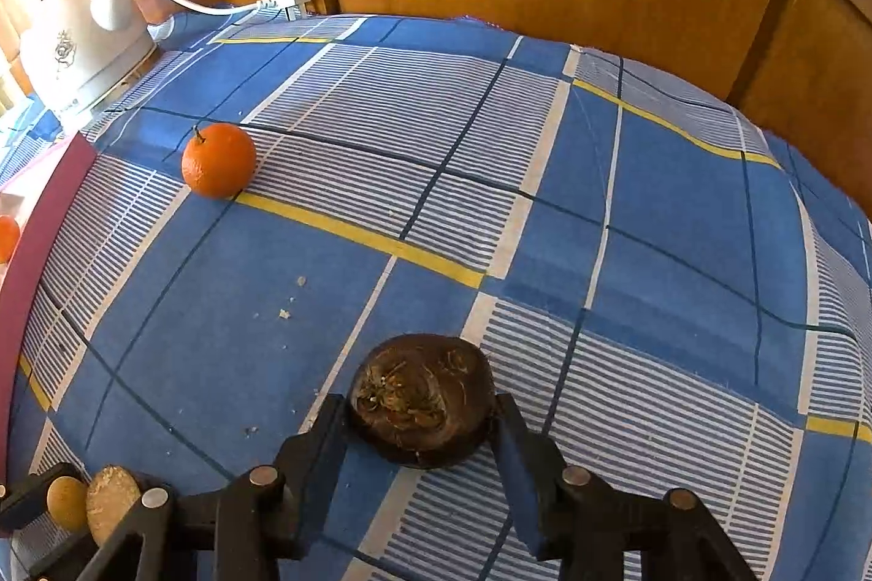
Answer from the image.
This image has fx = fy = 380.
How far is the dark brown shrivelled fruit near (422, 399) away from the tangerine near (218, 159)?
a. 305 mm
b. 142 mm

b.

What does the dark brown shrivelled fruit measure across?
a. 87 mm
b. 21 mm
c. 42 mm

c.

Which is farther from the spot the photo was taken from, the dark brown shrivelled fruit or the tangerine?
a. the dark brown shrivelled fruit
b. the tangerine

b.

